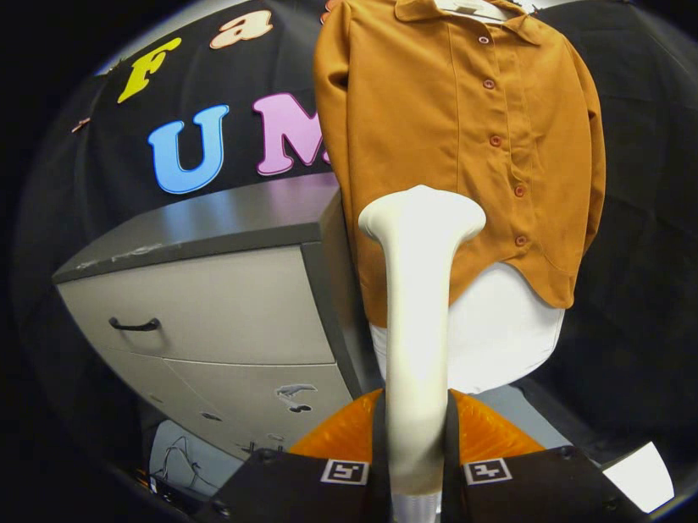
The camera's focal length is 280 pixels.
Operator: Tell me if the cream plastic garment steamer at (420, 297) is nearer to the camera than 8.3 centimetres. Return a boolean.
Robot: False
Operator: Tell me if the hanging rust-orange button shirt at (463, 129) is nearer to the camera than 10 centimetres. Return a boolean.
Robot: False
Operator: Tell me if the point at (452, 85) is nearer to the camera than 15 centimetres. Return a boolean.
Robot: False
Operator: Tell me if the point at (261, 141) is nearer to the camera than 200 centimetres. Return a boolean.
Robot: True
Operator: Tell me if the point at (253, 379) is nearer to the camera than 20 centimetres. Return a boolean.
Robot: False
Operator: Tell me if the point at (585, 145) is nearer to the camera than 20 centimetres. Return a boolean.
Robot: False
